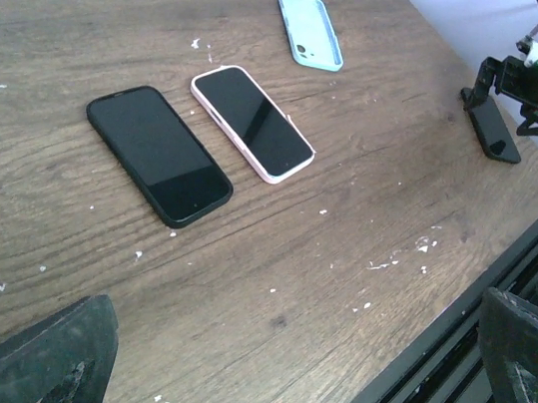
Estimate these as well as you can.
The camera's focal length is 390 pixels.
Would the test x < width / 2 evaluate to true for the phone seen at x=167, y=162? Answer: yes
If the image were mistakenly rotated a full 360 degrees, which side of centre would the phone land on, right or left? Answer: left
